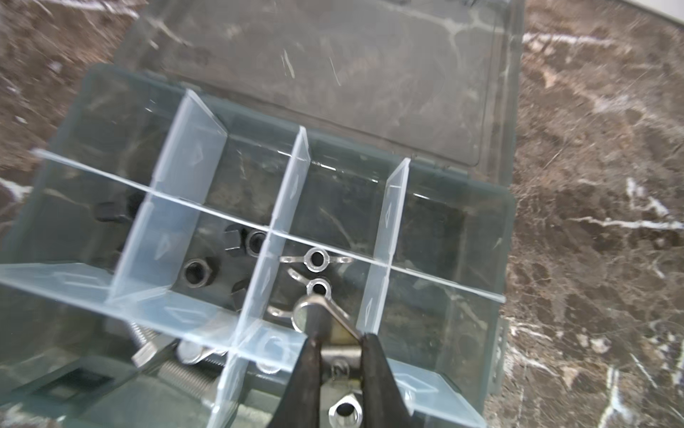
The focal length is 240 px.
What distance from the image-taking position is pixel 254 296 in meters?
0.140

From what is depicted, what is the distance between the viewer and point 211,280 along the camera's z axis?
7.24 inches

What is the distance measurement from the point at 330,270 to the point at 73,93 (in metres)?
0.260

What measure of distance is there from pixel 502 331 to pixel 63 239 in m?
0.355

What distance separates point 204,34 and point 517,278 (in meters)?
0.338

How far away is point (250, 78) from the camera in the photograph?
21.3 centimetres

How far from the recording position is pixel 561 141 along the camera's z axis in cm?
22.1

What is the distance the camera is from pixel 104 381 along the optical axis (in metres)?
0.158

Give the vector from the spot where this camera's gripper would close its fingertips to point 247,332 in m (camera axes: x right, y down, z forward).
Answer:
(-0.055, 0.017, 0.049)

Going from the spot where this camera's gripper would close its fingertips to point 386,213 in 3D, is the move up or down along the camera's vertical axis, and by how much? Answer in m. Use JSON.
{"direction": "up", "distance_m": 0.050}

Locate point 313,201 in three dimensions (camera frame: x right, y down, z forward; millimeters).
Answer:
(-23, -8, 198)

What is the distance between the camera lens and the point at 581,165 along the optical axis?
0.219 m

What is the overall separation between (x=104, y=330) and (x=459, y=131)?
32.2 cm

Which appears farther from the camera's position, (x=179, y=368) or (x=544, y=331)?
(x=544, y=331)

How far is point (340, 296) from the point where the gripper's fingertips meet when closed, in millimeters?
97

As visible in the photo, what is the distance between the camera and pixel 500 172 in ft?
0.700

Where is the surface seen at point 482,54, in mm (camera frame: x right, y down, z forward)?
(133, -140, 228)

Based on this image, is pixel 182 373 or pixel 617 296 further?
pixel 617 296

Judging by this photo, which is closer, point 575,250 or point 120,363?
point 120,363

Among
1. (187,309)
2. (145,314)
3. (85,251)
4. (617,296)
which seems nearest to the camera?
(145,314)

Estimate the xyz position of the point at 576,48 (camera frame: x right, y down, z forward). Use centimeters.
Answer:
(23.0, -15.0, 23.5)

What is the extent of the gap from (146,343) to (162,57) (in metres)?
0.218

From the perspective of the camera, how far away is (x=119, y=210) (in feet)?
0.552

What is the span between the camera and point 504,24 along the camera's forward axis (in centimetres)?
23.2

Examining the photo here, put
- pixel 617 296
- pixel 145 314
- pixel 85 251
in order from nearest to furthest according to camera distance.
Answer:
pixel 145 314, pixel 85 251, pixel 617 296

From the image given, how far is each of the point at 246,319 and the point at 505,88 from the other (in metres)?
0.278

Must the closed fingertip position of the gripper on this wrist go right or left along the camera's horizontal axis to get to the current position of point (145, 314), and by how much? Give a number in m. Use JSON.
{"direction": "left", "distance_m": 0.110}
